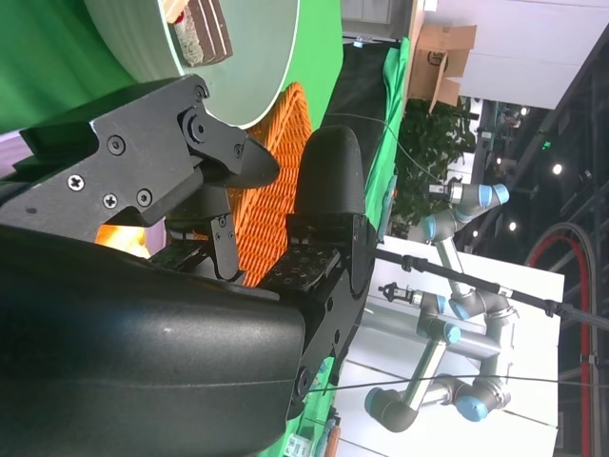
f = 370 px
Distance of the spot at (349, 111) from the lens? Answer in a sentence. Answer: The range from the camera to the spot at (349, 111) is 117cm.
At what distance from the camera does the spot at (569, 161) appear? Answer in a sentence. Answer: The spot at (569, 161) appears at a camera distance of 491cm.
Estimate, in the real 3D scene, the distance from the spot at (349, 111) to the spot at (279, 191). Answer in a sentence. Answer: As the crow flies, the spot at (349, 111) to the spot at (279, 191) is 73cm.
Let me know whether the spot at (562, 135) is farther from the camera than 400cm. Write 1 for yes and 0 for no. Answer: 1
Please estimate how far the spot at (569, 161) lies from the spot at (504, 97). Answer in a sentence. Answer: Taking depth into account, the spot at (569, 161) and the spot at (504, 97) are 324cm apart.
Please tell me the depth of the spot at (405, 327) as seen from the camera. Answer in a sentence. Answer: In camera coordinates, the spot at (405, 327) has a depth of 168cm.
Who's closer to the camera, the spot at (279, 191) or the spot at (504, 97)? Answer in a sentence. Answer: The spot at (279, 191) and the spot at (504, 97) differ in depth, and the closer of them is the spot at (279, 191).
